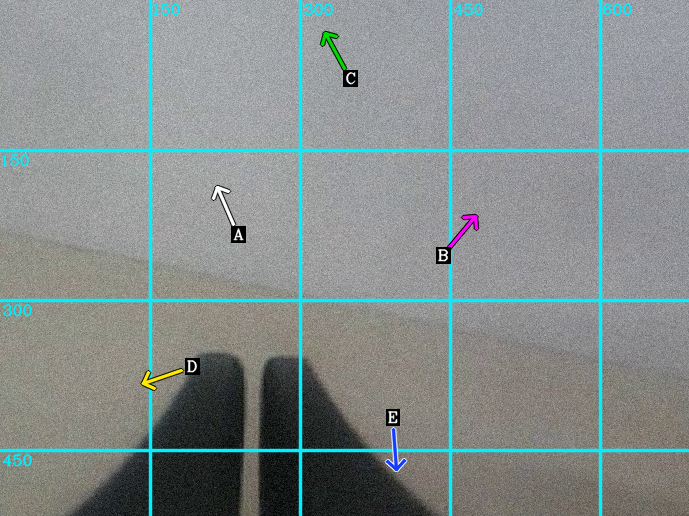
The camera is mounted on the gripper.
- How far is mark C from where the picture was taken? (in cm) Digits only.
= 51.0
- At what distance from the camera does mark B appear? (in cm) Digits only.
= 54.6
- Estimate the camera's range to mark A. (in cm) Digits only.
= 55.0
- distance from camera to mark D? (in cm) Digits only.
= 45.1
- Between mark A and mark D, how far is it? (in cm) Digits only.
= 14.8
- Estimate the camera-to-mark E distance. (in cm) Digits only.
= 42.4
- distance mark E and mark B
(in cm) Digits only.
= 18.1
